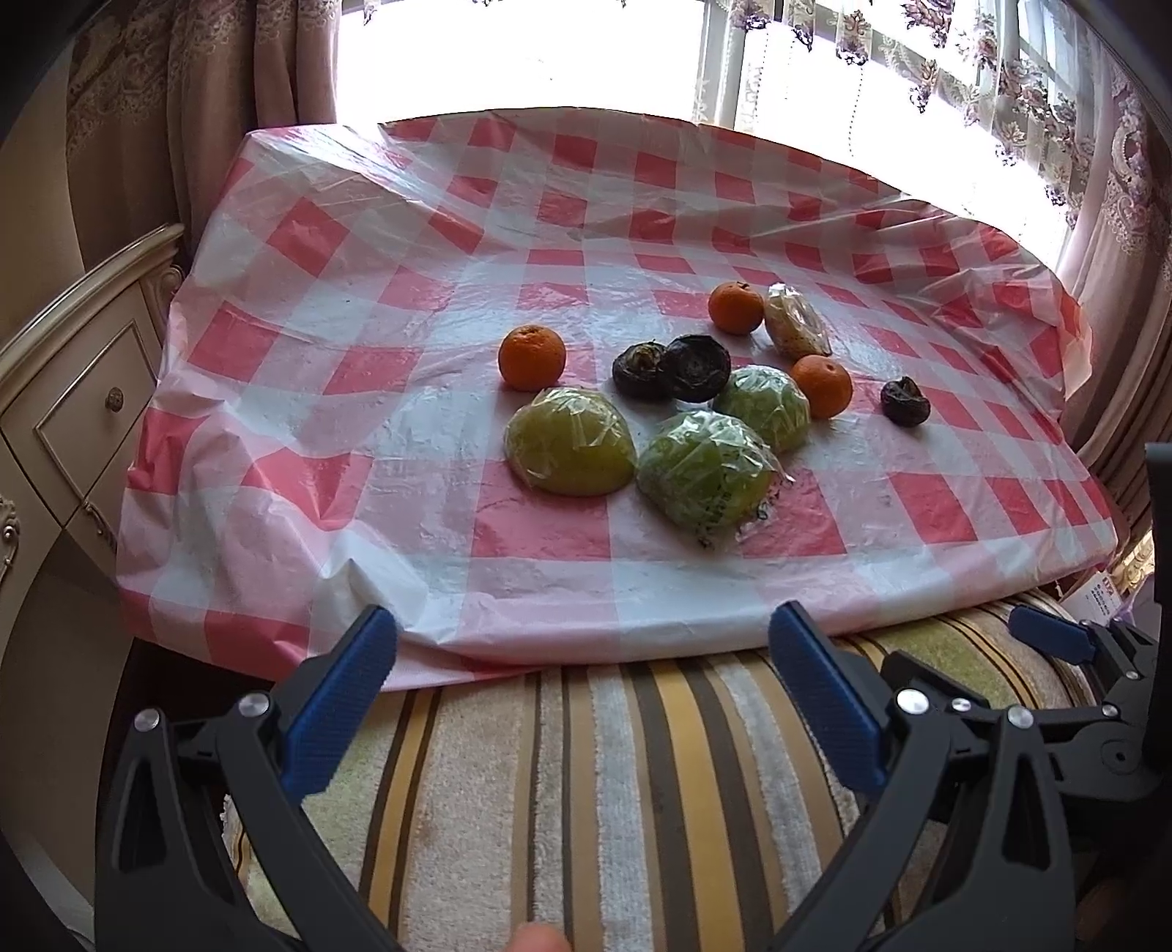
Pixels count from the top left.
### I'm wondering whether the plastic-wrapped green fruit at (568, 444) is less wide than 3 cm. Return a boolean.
False

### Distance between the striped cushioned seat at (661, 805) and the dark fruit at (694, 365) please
About 20.0 cm

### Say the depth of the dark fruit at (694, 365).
About 22.6 cm

